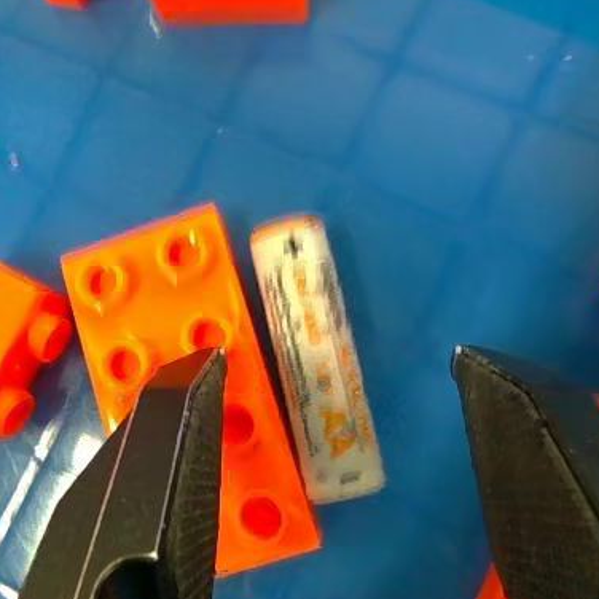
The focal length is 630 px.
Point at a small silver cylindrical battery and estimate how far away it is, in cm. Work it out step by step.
Position in the image: (317, 356)
Endpoints: (284, 220), (349, 499)
Span in pixels = √((349 − 284)² + (499 − 220)²) = 286 px
Actual span ≈ 5.1 cm
Distance = focal length × actual span ÷ span in pixels = 630 × 5.1 ÷ 286 = 11.2 cm
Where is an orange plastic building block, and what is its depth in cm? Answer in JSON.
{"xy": [163, 317], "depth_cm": 11.6}
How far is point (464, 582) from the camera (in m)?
0.112
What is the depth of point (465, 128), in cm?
12.6
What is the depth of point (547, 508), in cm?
7.0
